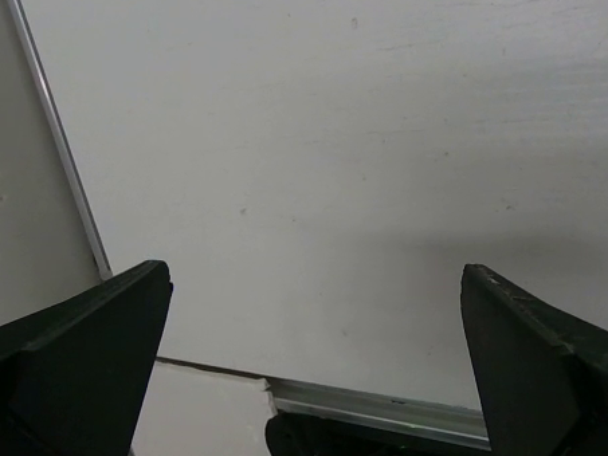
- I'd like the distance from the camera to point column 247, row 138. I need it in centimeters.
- 32.9 cm.
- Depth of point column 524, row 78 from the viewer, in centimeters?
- 23.6 cm.
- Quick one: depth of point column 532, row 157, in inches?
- 9.8 in.
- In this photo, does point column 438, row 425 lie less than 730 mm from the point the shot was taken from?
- Yes.
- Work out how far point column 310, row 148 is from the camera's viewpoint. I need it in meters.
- 0.308 m.
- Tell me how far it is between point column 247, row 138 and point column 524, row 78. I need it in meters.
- 0.165 m.
